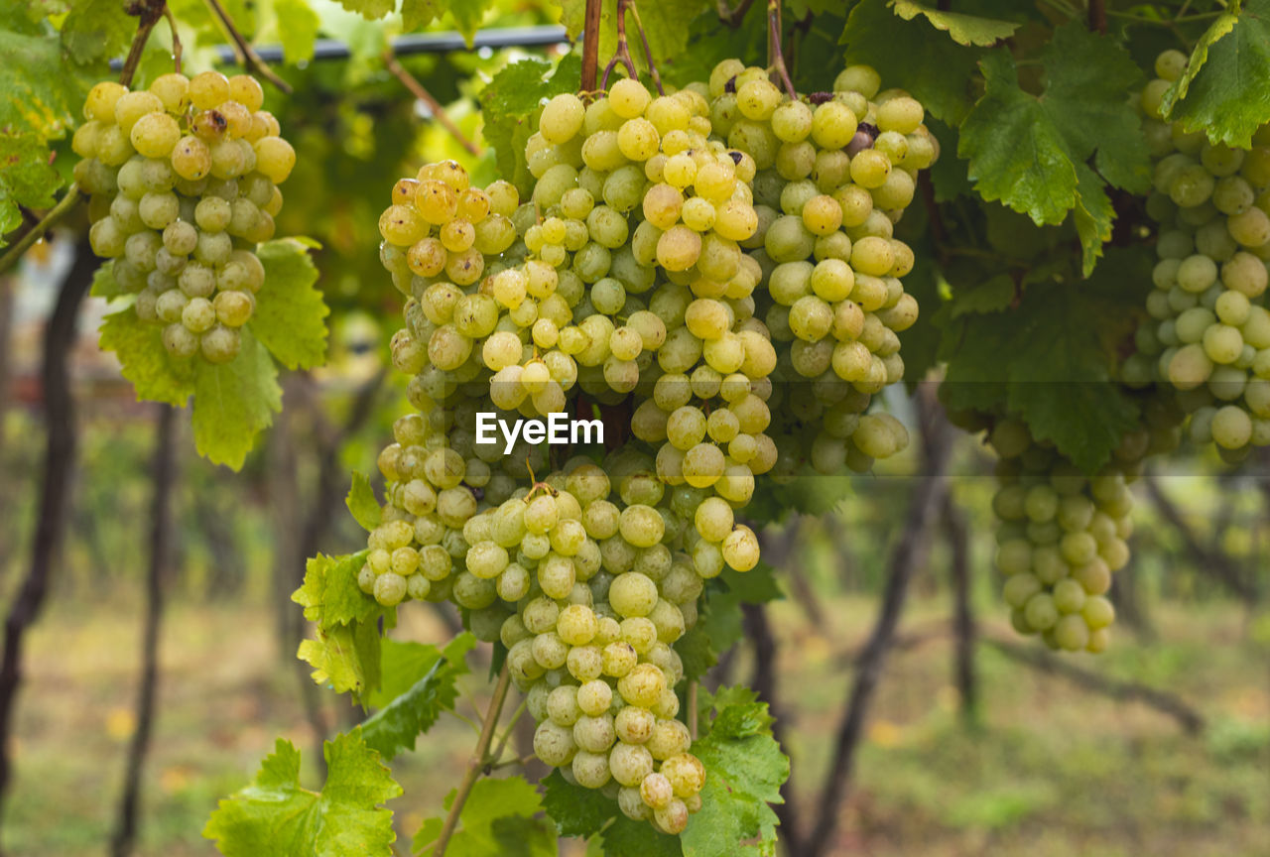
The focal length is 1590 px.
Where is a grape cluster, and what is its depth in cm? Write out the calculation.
Pixel: (651, 359)
Edge pixels: (536, 753), (765, 73)
Size in pixels = √((765 - 536)² + (753 - 73)²) = 718 px
Real size ≈ 29.6 cm
Depth = focal length × real size / size in pixels = 1590 × 29.6 / 718 = 65.5 cm
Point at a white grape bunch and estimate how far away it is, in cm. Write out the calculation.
Pixel: (183, 200)
Edge pixels: (168, 73), (208, 361)
Size in pixels = √((208 - 168)² + (361 - 73)²) = 291 px
Real size ≈ 13.5 cm
Depth = focal length × real size / size in pixels = 1590 × 13.5 / 291 = 73.8 cm
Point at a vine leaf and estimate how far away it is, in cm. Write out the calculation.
Pixel: (1057, 132)
Edge pixels: (1039, 223), (1079, 26)
Size in pixels = √((1079 - 1039)² + (223 - 26)²) = 201 px
Real size ≈ 9.4 cm
Depth = focal length × real size / size in pixels = 1590 × 9.4 / 201 = 74.4 cm
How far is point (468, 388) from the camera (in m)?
0.685
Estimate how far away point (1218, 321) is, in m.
0.747
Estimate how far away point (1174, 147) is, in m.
0.763
